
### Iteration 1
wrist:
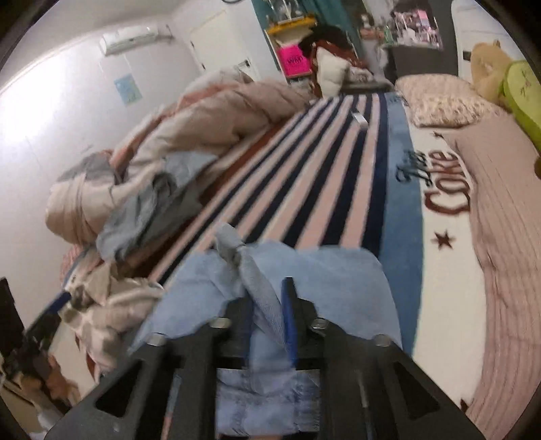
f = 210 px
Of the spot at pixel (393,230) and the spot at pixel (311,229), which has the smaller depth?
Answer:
the spot at pixel (393,230)
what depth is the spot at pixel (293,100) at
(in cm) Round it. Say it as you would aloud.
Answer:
eighty centimetres
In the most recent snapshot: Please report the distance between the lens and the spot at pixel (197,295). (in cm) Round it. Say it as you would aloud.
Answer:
twenty-three centimetres

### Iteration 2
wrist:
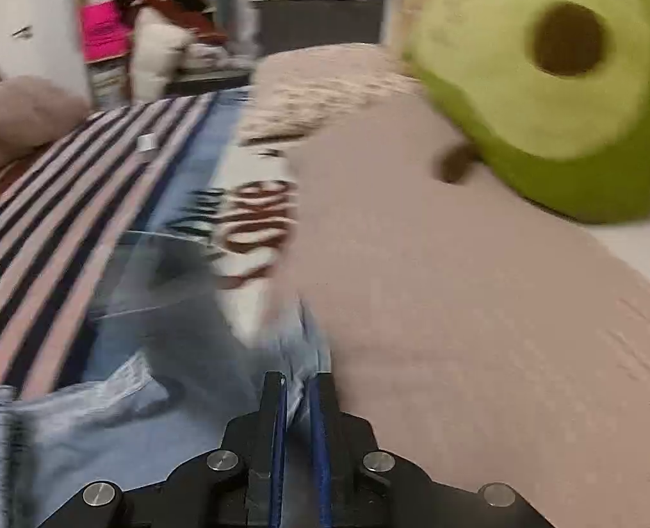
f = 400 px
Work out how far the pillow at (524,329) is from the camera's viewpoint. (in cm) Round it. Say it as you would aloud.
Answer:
twenty centimetres
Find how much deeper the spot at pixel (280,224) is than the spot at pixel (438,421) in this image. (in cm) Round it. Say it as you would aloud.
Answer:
twenty-eight centimetres
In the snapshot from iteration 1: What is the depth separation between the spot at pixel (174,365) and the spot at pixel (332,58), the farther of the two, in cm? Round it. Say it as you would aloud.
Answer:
one hundred thirteen centimetres
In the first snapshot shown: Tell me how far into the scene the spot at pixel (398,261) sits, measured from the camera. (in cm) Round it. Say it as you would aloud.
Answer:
twenty-four centimetres
